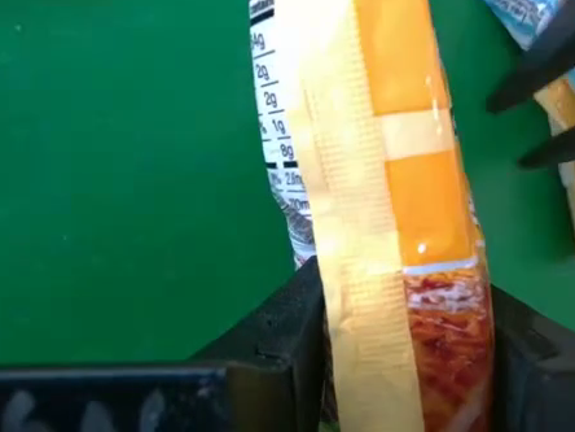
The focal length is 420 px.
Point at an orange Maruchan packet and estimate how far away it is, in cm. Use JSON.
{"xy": [399, 244], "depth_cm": 7.1}
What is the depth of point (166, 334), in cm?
15.3
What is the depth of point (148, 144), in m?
0.157
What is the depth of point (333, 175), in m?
0.074
